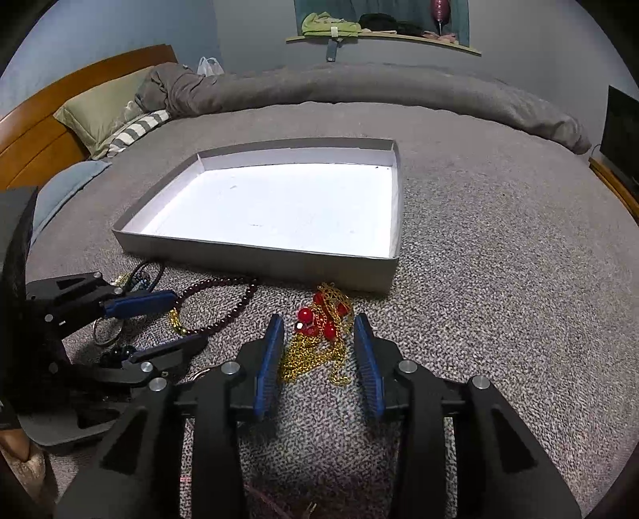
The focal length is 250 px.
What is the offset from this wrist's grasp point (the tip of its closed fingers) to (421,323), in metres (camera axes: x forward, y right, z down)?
(0.007, 0.063, 0.001)

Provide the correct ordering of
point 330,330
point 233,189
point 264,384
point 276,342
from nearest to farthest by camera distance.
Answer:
point 264,384 → point 276,342 → point 330,330 → point 233,189

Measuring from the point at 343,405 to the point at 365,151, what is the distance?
0.265m

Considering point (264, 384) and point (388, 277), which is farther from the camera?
point (388, 277)

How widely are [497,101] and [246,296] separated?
0.767 metres

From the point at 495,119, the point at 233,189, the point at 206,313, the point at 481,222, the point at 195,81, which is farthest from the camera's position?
the point at 195,81

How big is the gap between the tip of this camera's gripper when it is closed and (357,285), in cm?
4.2

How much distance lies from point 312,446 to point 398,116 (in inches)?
22.56

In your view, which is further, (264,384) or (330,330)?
(330,330)

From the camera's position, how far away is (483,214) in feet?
0.669

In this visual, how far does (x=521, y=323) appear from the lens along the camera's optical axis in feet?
0.391

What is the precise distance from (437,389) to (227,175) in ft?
1.116

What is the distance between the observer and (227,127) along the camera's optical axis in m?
0.533

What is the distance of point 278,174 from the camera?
29.2cm

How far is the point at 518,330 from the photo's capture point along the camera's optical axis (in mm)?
117

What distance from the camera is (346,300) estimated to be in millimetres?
155

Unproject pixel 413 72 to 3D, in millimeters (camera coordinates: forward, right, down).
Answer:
(500, 275, -534)

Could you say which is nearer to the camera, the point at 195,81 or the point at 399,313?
the point at 399,313

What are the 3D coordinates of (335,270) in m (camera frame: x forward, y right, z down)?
(0.148, 0.012, 0.005)

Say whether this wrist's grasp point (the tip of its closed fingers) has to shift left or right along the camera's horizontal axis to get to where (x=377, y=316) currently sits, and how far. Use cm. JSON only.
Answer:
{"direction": "right", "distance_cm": 3.7}

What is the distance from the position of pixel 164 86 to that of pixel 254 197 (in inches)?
40.86

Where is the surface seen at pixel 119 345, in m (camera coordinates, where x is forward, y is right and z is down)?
(0.146, -0.162, 0.069)

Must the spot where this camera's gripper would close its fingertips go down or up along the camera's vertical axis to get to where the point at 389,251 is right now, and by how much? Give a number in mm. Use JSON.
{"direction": "up", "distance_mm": 44}

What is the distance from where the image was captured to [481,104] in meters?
0.447

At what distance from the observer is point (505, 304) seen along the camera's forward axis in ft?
0.432

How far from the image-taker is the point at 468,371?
0.108 meters

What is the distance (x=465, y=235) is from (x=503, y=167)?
8.50 inches
